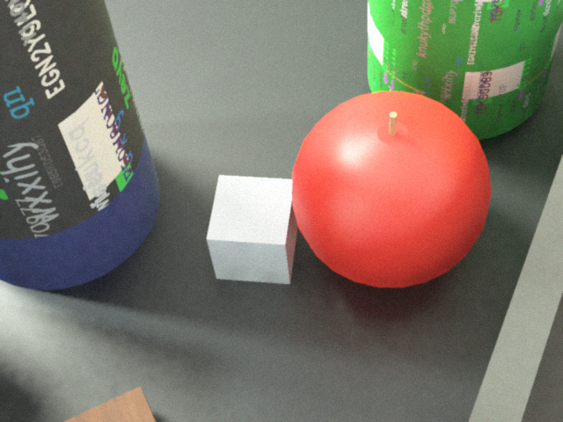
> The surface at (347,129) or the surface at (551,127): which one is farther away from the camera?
surface at (551,127)
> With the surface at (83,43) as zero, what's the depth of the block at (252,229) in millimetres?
56
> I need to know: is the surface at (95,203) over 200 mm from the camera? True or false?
True.
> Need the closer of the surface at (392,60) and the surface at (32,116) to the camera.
surface at (32,116)
